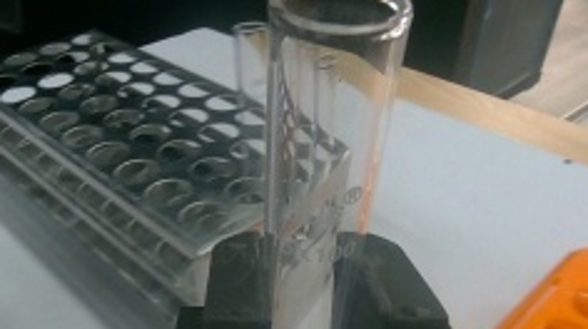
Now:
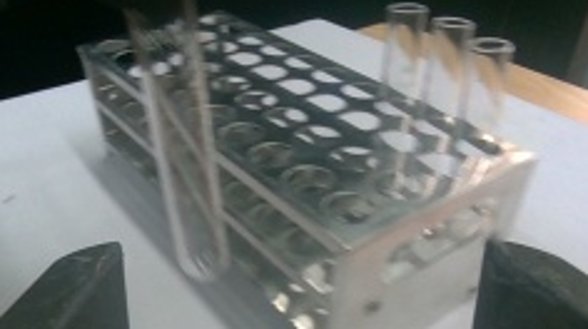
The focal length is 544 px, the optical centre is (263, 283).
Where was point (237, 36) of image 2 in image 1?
[110, 54]
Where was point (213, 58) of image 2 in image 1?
[84, 79]
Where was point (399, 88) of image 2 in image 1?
[257, 99]
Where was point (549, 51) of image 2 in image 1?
[438, 42]
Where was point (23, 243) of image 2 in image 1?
out of view
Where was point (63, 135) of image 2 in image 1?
out of view
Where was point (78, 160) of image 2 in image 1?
out of view
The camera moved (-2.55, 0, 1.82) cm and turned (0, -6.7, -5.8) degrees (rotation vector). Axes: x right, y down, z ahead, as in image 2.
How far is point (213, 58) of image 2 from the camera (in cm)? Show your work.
In image 1: (84, 79)
Lens distortion: small
With the camera's turn undone = (84, 79) rotated by (0, 6.7, 5.8) degrees = (173, 71)
Disparity in x = 173 - 213 = -40 px
Pixels from centre = 173 - 263 = -90 px
Depth = (focal length * move right - pixels from centre * move ahead) / disparity = (544 * (-2.55) - (-90) * 1.82) / (-40) = (-1387.2 - (-163.8)) / (-40) = -1223.4 / (-40) = 30.6 cm
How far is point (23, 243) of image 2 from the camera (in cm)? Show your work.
In image 1: out of view, so can't triangulate
Estimated depth ~ 30.1 cm
